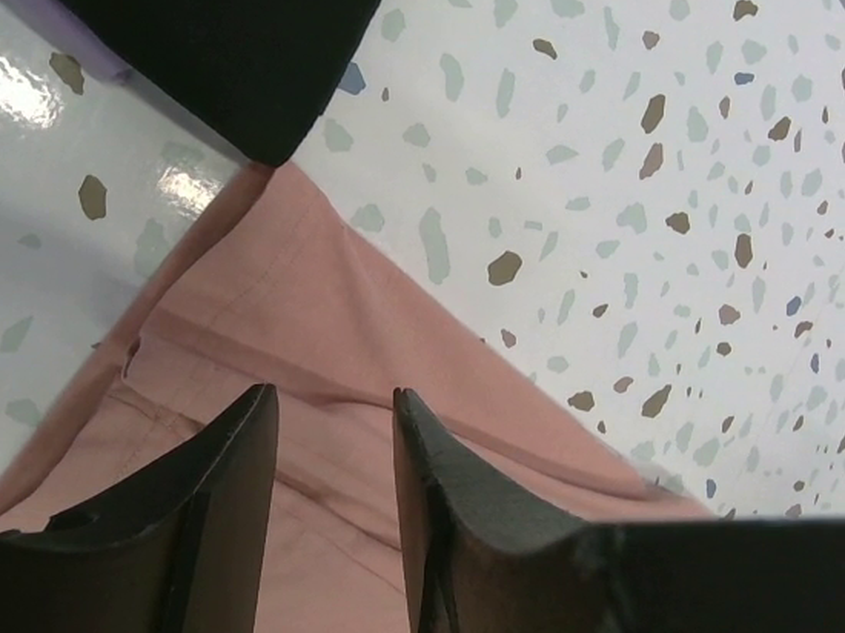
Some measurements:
### Distance the end effector must still advance to draw level with the black t-shirt at (203, 2)? (in m) Roughly is fine. Answer in a sentence.
The axial distance from the jaws to the black t-shirt at (203, 2) is 0.09 m.

### How far is the pink t-shirt at (326, 286) in front of your fingers, counting only the gripper's forward direction? (in m) Roughly is fine. Answer in a sentence.
The along-axis distance from the fingertips to the pink t-shirt at (326, 286) works out to 0.07 m.

### Find the left/right offset of the black t-shirt at (203, 2) relative to the tips of the gripper. (in m) Roughly is fine. Answer in a sentence.
Measured sideways from the fingers, the position of the black t-shirt at (203, 2) is 0.04 m to the left.

